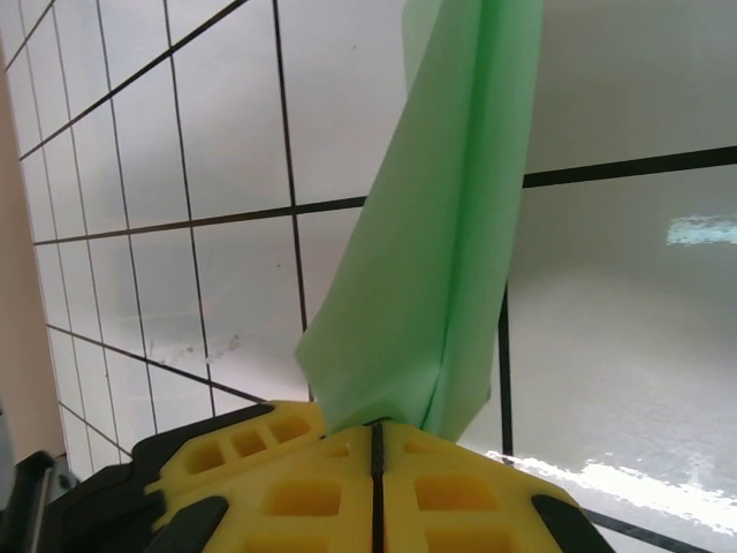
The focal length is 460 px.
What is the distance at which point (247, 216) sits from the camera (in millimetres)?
234

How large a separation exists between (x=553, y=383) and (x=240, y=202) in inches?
6.83

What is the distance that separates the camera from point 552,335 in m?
0.135

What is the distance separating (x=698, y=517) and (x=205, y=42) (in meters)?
0.281

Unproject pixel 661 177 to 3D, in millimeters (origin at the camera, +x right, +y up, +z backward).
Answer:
(72, 26, -111)

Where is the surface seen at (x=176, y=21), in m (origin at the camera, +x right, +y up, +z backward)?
(-0.108, 0.147, -0.254)

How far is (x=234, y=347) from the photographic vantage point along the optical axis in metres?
0.261

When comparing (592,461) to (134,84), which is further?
(134,84)

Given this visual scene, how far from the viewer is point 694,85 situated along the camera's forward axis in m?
0.104

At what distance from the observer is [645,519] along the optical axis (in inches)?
4.90

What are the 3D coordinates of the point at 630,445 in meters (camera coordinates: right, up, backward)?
(0.072, -0.045, -0.124)

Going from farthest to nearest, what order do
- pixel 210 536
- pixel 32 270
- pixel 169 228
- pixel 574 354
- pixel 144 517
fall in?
pixel 32 270
pixel 169 228
pixel 574 354
pixel 144 517
pixel 210 536

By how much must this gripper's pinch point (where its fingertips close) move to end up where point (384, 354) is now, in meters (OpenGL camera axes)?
(0.001, 0.019, -0.004)

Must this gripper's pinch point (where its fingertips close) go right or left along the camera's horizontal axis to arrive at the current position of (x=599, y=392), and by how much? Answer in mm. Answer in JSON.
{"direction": "right", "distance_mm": 64}

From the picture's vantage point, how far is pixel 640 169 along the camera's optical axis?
0.373ft

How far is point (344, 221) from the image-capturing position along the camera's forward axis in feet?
0.613

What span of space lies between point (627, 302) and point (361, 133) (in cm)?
10.9

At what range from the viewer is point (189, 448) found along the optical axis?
0.120 m

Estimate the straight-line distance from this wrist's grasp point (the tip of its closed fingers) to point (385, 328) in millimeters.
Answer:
25

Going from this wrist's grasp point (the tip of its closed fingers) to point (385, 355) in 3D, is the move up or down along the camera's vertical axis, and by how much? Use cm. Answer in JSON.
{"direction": "up", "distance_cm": 1.9}

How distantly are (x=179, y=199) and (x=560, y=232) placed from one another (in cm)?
23.3

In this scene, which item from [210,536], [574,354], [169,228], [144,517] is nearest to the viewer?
[210,536]

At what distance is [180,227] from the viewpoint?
285 millimetres

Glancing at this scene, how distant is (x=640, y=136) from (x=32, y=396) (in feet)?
2.347

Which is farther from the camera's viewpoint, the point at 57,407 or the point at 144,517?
the point at 57,407

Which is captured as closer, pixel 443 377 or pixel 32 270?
pixel 443 377

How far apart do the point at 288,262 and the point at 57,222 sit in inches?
15.39
